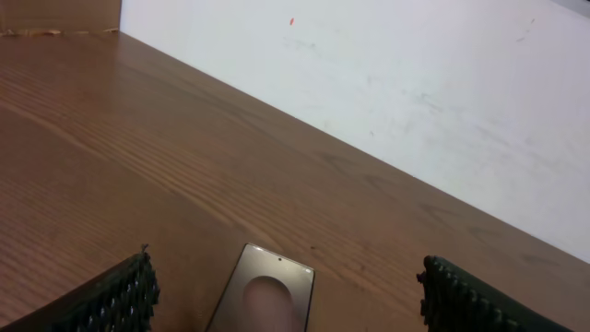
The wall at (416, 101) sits 22 in from the camera.
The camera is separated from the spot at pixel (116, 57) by 21 in.
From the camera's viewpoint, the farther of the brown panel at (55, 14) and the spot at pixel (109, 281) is the brown panel at (55, 14).
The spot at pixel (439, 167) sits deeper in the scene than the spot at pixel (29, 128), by 11 in.
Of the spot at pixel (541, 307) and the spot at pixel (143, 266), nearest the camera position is the spot at pixel (143, 266).
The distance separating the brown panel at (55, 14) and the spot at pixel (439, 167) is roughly 29 in.
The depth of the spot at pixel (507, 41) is 19 in.
